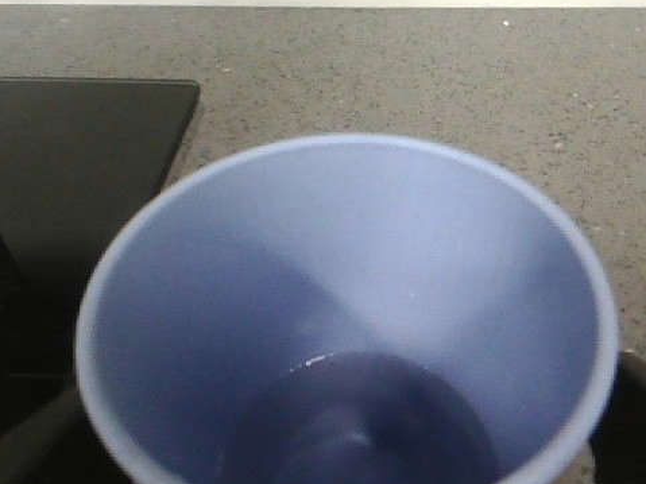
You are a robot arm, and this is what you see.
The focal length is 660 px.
Give me the depth of the point at (548,360).
10.7 centimeters
Let me know the depth of the point at (238,378).
13.3 centimeters
How much distance separates the camera from the point at (208,10)?
42.3 centimeters
What's the z-distance of the point at (519,237) from the camera?
11.0 centimeters
Ranking the point at (224,281) and the point at (221,84) by distance from the camera, which comes out farther?
The point at (221,84)
Give me the direct distance from the point at (351,456) to the point at (208,10).
35.2 centimeters
